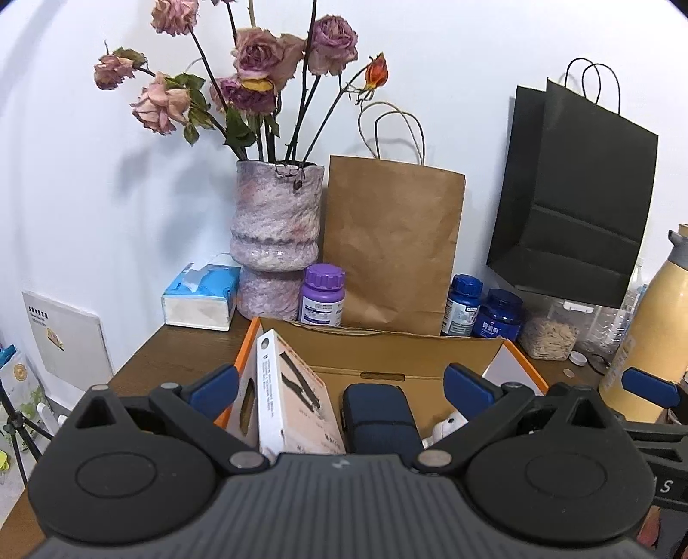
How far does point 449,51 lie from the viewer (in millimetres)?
393

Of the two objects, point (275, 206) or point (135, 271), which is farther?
point (135, 271)

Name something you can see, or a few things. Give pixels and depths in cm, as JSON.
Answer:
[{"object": "white carton", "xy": [293, 404], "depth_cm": 23.5}, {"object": "brown paper bag", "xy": [391, 245], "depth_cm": 45.4}, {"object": "open cardboard box", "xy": [387, 351], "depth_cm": 38.4}, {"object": "brown wooden bench", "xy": [181, 351], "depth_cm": 38.0}, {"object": "dark blue pouch", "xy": [379, 413], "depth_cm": 29.5}, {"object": "tissue box", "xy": [202, 297], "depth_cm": 41.5}]

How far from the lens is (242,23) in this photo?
1.276 feet

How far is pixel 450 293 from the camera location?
509mm

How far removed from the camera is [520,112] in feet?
1.301

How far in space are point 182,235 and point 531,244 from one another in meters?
0.596

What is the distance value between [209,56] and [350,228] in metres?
0.402

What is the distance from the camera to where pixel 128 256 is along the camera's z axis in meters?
0.576

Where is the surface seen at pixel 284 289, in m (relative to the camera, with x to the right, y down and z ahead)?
(-0.082, 0.003, 0.459)

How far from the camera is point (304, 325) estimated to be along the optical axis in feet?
1.201

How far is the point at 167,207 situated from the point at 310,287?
33.8 cm

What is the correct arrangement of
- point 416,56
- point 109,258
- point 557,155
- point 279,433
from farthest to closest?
point 109,258 → point 416,56 → point 557,155 → point 279,433

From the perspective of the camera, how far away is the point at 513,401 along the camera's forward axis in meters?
0.082

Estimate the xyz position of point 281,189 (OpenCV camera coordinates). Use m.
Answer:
(-0.076, -0.122, 0.386)

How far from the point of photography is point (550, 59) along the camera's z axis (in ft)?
1.206

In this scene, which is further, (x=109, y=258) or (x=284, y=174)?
(x=109, y=258)

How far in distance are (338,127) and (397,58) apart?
6.01 inches
